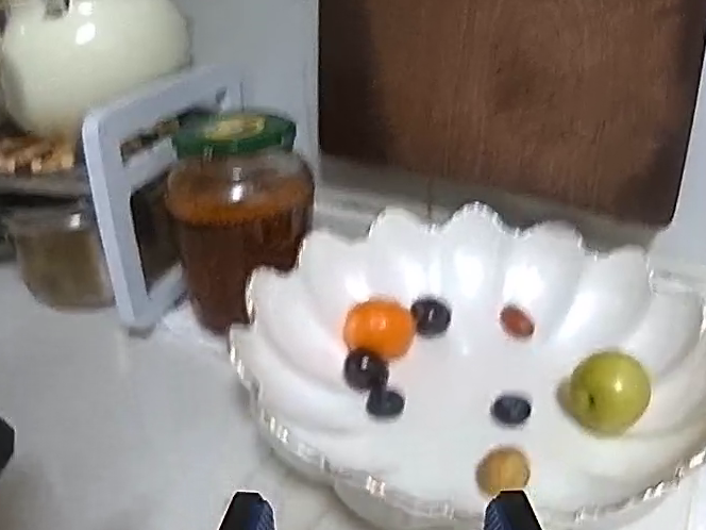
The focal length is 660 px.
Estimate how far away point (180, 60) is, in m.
0.465
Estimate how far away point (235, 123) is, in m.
0.414
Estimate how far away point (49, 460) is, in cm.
35.8
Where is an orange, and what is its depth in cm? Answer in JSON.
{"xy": [383, 327], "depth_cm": 40.7}
